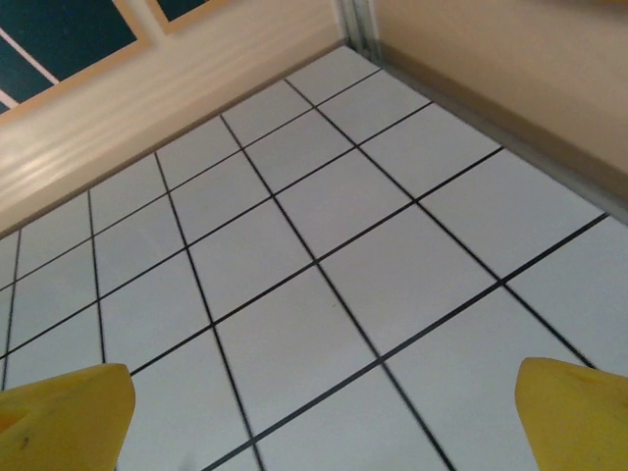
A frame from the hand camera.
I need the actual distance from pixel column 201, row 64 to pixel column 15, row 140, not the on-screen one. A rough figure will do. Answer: around 247 mm
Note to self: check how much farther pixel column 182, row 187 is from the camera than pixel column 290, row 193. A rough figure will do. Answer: around 60 mm
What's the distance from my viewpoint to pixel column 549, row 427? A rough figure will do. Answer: around 81 mm
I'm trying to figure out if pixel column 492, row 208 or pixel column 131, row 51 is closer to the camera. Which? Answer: pixel column 492, row 208
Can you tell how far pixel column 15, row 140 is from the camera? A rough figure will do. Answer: around 469 mm
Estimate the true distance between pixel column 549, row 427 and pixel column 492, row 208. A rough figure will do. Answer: around 251 mm
